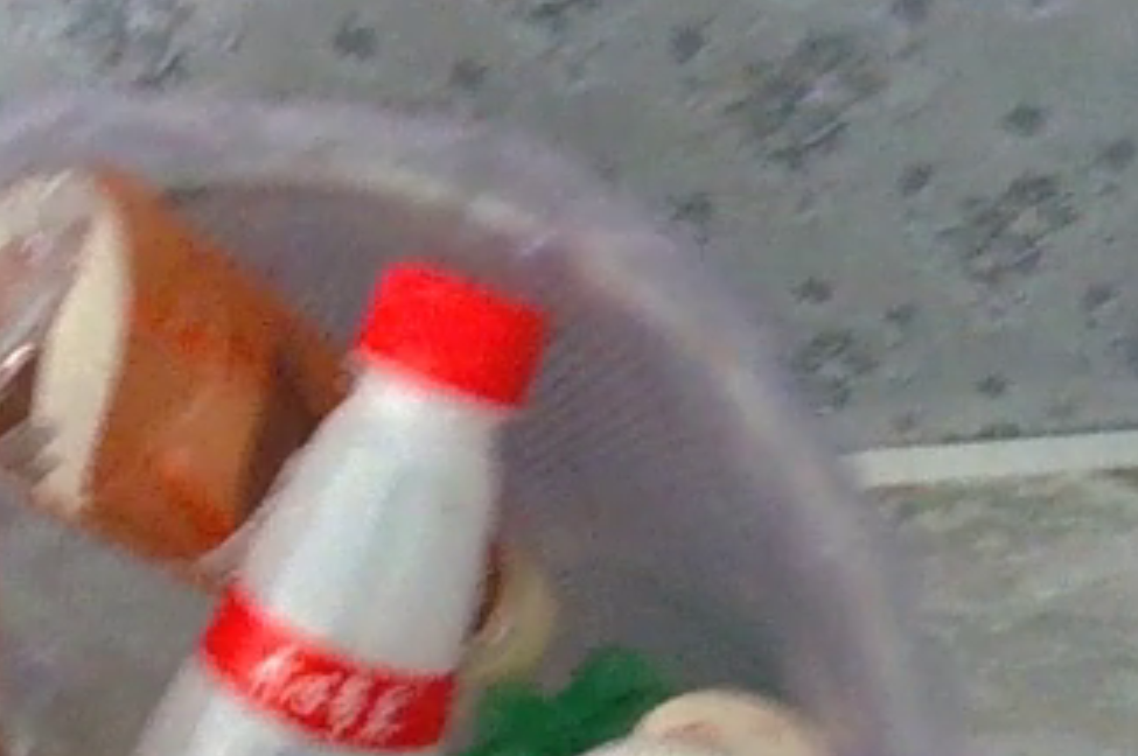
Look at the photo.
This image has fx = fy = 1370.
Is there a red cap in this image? yes
